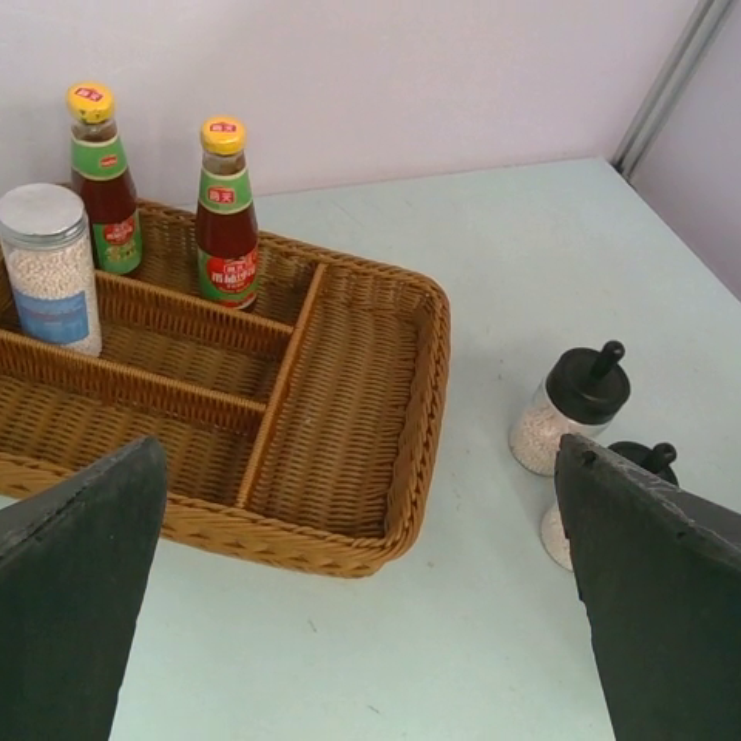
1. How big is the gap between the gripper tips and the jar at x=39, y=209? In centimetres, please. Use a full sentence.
Measured from the fingertips, the jar at x=39, y=209 is 40.4 cm away.
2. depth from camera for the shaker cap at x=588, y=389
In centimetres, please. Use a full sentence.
The camera is separated from the shaker cap at x=588, y=389 by 51.7 cm.
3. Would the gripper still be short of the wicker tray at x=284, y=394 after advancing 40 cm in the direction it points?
Nope
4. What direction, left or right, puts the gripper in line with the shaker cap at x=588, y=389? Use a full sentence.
In this image, the shaker cap at x=588, y=389 sits on the gripper's right.
